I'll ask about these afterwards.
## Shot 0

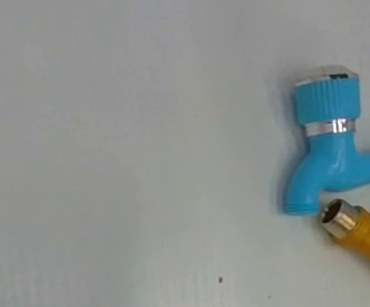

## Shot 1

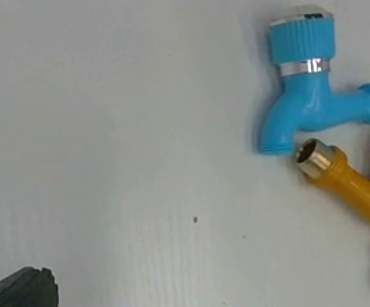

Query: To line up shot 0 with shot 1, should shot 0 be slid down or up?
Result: Up.
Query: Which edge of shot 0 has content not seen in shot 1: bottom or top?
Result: Top.
